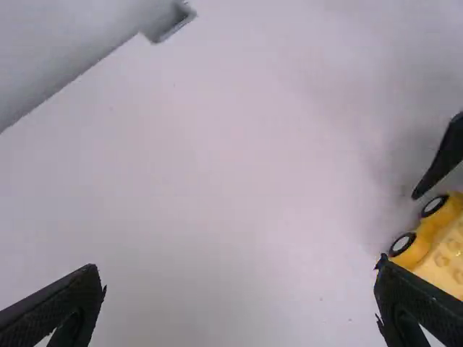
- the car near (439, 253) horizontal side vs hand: right
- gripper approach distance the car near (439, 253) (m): 0.095
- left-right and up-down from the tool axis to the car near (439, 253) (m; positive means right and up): [0.153, -0.074]
